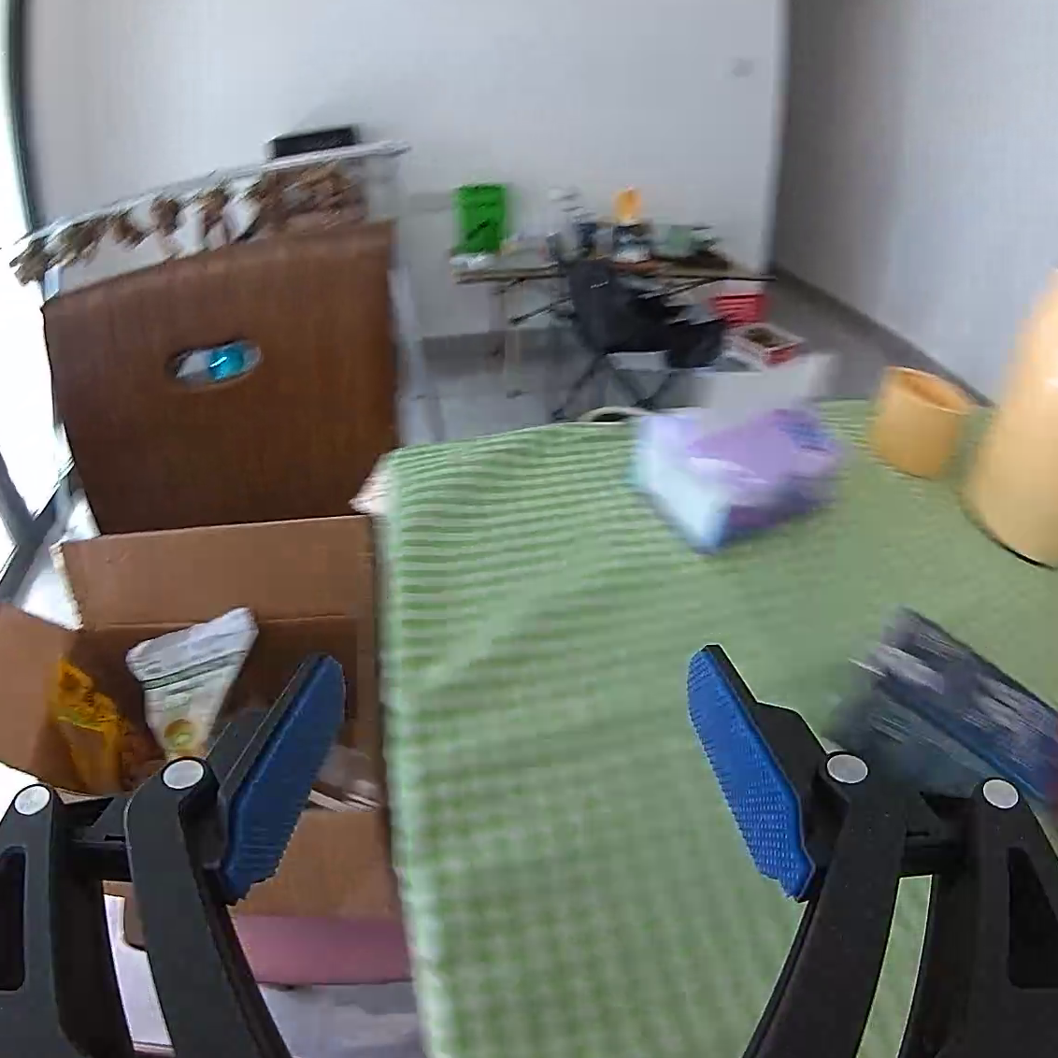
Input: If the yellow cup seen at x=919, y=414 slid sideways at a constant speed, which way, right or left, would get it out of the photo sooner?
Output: right
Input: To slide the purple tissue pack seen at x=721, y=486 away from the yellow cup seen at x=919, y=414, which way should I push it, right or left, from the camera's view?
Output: left
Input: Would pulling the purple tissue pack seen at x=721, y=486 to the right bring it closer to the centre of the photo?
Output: no
